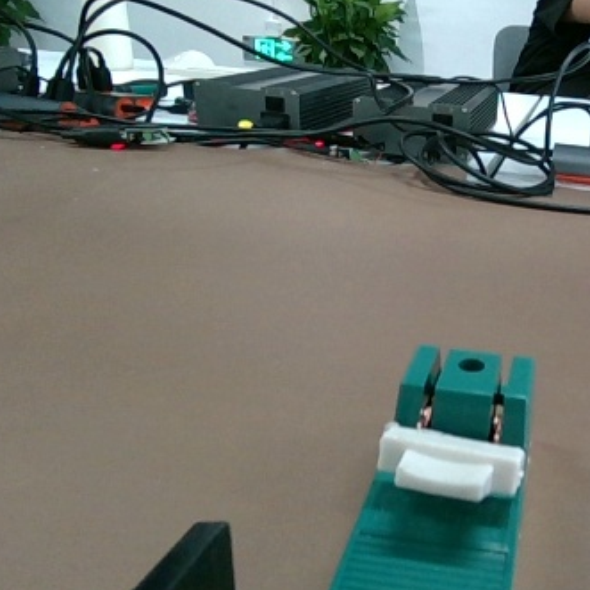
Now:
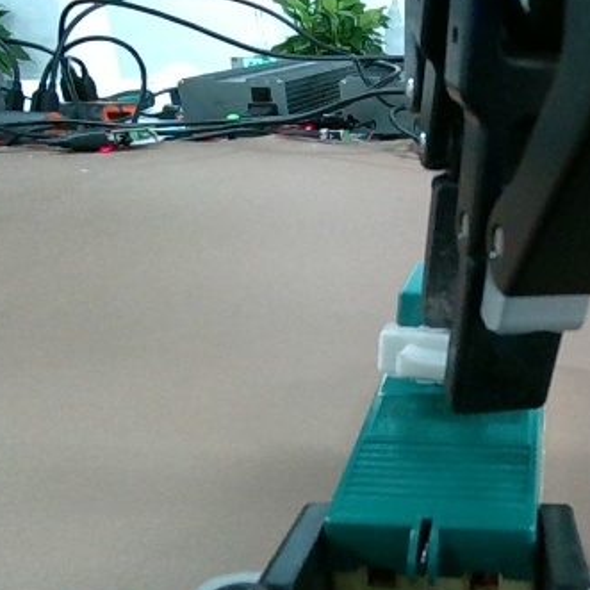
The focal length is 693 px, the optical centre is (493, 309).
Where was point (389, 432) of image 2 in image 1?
[383, 525]
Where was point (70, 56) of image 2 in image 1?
[89, 46]
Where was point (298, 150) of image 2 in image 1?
[307, 167]
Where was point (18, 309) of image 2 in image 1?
[31, 329]
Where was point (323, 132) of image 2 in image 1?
[333, 149]
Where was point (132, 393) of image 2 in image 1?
[140, 435]
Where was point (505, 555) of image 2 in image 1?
out of view
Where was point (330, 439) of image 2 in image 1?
[324, 503]
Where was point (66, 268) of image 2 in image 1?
[78, 285]
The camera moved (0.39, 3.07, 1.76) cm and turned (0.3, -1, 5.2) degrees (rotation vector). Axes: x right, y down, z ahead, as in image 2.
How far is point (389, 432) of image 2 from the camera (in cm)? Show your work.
In image 1: (383, 525)
Lens distortion: small
Without the rotation = (383, 525) rotated by (-0.3, 1, -5.2) degrees = (415, 537)
Disparity in y = 537 - 432 = 105 px
Pixels from centre = 537 - 309 = 228 px
Depth = (focal length × move down - pixels from centre × move ahead) / disparity = (693 × 3.07 - 228 × 1.76) / 105 = (2127.51 - 401.28) / 105 = 1726.23 / 105 = 16.4 cm
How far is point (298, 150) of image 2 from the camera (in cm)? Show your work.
In image 1: (307, 167)
Lens distortion: small
Without the rotation = (307, 167) rotated by (-0.3, 1, -5.2) degrees = (308, 188)
Disparity in y = 188 - 150 = 38 px
Pixels from centre = 188 - 309 = -121 px
Depth = (focal length × move down - pixels from centre × move ahead) / disparity = (693 × 3.07 - (-121) × 1.76) / 38 = (2127.51 - (-212.96)) / 38 = 2340.47 / 38 = 61.6 cm
